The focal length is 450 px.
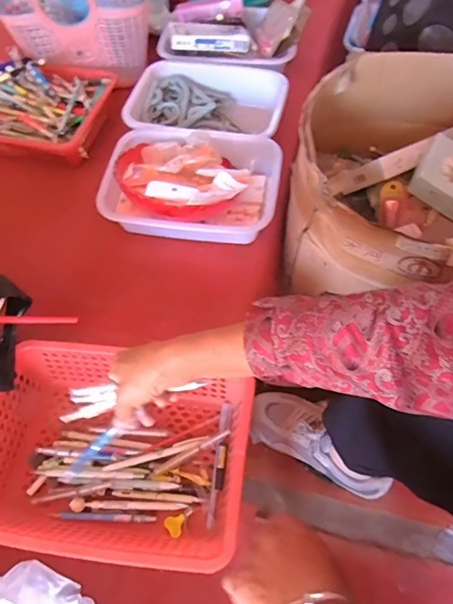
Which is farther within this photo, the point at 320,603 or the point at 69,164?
the point at 69,164

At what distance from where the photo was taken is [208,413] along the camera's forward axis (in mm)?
621

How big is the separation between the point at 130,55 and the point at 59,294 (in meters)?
0.543

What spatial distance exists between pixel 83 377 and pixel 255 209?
0.404m

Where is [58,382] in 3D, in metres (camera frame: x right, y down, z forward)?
(-0.239, 0.114, 0.647)

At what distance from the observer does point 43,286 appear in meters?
1.053

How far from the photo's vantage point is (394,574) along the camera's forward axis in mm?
647

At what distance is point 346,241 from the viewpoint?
0.644 meters

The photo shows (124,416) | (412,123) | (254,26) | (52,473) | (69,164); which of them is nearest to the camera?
(124,416)

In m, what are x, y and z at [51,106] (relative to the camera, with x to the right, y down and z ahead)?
(-0.338, -0.379, 0.889)

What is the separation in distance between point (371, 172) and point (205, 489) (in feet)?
1.751

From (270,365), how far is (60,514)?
1.241ft

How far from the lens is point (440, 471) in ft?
1.246

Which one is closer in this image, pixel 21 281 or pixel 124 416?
pixel 124 416

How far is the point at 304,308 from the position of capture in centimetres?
35.1

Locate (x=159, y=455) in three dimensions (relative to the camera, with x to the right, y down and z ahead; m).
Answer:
(-0.086, 0.198, 0.585)

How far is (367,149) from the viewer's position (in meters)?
0.888

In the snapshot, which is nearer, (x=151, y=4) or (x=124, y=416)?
(x=124, y=416)

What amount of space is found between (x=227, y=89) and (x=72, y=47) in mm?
327

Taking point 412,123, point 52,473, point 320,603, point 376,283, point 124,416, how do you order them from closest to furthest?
point 320,603, point 124,416, point 52,473, point 376,283, point 412,123

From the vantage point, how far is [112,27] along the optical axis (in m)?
0.907

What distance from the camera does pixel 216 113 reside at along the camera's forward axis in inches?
36.48

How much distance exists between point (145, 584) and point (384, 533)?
37.7 centimetres
